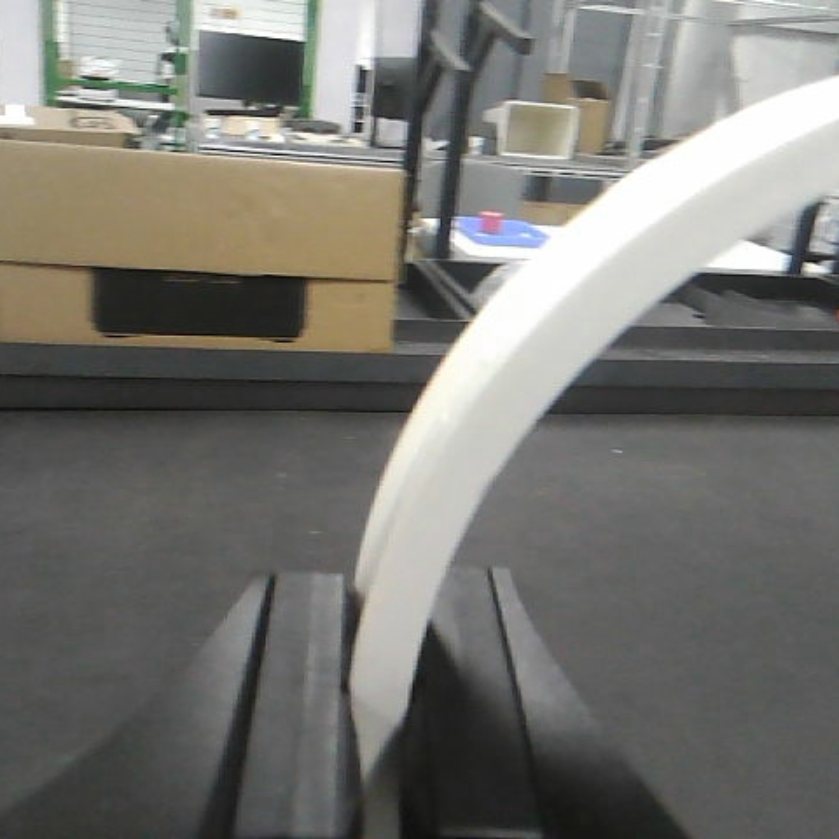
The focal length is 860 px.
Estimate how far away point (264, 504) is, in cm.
81.7
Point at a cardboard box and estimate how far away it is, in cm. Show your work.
Location: (88, 222)
Edge pixels: (186, 344), (193, 154)
Apparent span = sqrt((193 - 186)^2 + (344 - 154)^2) = 190 px
True span: about 21.4 cm
Depth = focal length * true span / apparent span = 860 * 21.4 / 190 = 96.9 cm
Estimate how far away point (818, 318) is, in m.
1.948
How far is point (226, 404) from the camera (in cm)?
101.7
